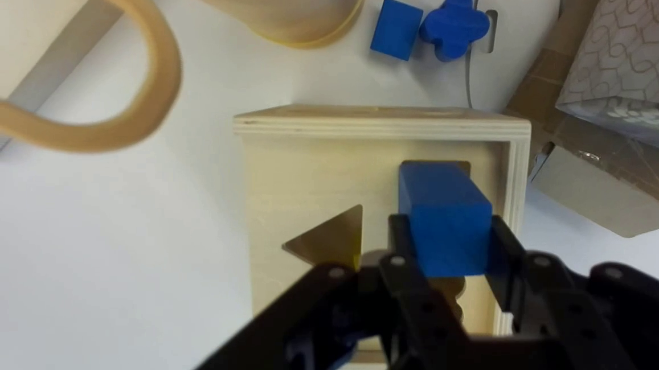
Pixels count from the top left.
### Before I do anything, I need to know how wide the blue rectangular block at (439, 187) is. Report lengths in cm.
roughly 3.0 cm

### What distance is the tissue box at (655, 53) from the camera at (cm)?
roughly 19.7 cm

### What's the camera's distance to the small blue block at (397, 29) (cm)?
roughly 29.8 cm

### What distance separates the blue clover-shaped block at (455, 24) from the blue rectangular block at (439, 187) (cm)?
roughly 15.8 cm

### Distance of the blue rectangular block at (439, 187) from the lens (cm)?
roughly 17.0 cm

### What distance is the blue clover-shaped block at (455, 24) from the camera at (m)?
roughly 0.278 m

